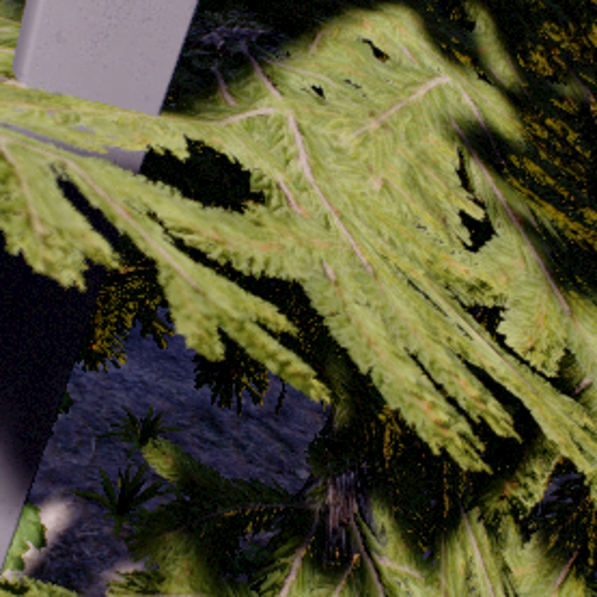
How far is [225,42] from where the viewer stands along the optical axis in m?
1.43

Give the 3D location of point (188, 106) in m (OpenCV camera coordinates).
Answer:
(-0.17, -0.30, 1.11)

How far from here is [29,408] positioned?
121 centimetres

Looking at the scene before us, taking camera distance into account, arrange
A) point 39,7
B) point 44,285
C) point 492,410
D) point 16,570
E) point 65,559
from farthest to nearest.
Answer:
point 65,559
point 16,570
point 44,285
point 39,7
point 492,410

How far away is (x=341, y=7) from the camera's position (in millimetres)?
1878

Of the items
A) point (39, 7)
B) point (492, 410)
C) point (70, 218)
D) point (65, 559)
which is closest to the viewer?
point (70, 218)

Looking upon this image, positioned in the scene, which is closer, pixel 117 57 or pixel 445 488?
pixel 117 57

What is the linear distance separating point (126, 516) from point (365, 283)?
2.82m

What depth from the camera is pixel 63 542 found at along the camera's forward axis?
3.06 meters

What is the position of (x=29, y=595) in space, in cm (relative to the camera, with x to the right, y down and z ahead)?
(-57, 63, 144)

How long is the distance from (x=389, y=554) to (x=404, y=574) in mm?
66

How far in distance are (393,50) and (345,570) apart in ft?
4.40

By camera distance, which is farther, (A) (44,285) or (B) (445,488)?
(B) (445,488)

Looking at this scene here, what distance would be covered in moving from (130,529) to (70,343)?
7.81 ft

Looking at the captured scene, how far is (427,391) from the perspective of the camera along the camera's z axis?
0.64 metres

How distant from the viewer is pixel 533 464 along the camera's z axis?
1888 millimetres

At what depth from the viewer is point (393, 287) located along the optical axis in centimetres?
86

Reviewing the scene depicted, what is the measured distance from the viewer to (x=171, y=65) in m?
0.91

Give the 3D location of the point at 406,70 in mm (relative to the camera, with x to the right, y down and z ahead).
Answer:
(257, -538, 1652)

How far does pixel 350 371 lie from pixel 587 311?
1.03 m

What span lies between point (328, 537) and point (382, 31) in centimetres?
133

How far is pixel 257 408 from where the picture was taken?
435 cm

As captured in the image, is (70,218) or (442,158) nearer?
(70,218)
